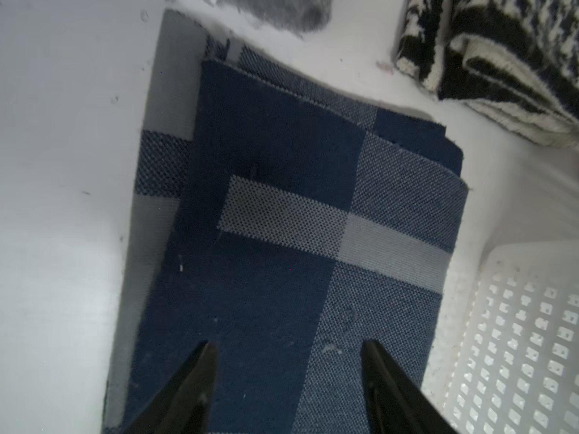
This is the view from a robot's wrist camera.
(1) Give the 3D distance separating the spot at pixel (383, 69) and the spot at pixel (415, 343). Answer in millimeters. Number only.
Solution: 198
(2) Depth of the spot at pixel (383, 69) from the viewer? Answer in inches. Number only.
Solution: 7.2
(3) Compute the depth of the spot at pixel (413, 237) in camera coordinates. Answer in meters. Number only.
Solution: 0.179
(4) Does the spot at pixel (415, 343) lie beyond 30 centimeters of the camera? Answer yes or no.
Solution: no
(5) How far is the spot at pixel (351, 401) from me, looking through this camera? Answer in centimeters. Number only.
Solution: 18.0
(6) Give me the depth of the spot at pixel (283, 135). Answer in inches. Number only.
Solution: 5.8
